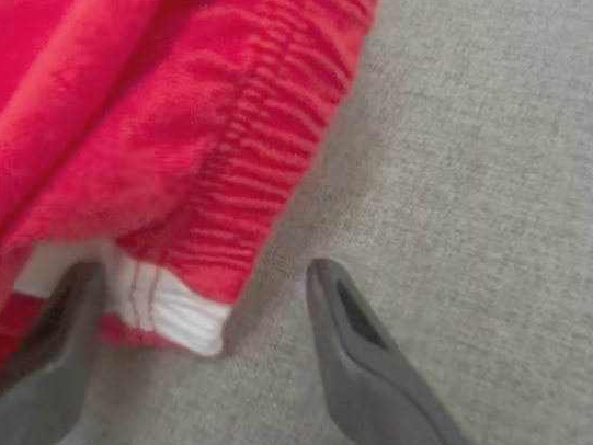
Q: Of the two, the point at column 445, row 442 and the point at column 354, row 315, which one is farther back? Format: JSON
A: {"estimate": "point at column 354, row 315"}
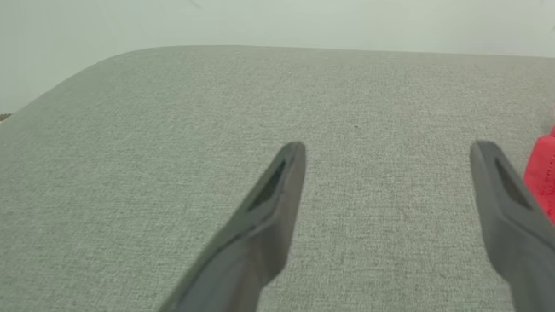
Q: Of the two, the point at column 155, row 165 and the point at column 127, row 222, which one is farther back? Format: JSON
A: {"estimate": "point at column 155, row 165"}
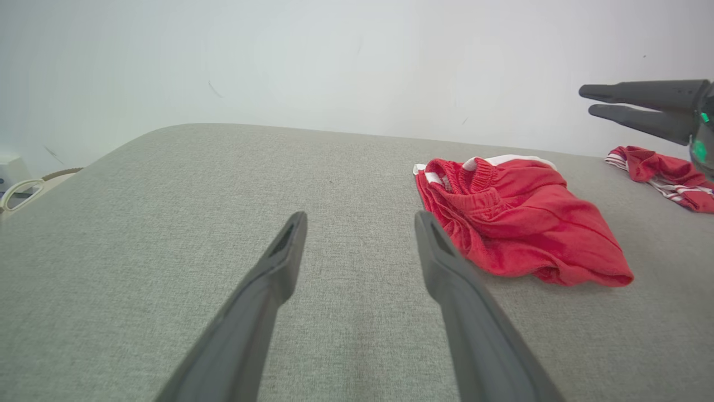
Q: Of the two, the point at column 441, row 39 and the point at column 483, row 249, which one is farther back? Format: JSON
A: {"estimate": "point at column 441, row 39"}
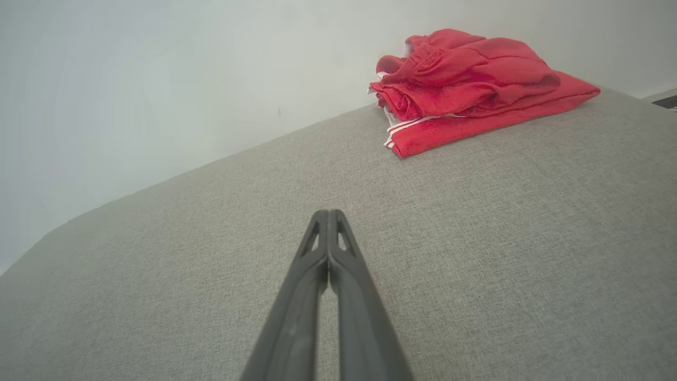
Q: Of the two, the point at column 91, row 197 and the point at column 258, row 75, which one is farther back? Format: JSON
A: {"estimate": "point at column 91, row 197"}
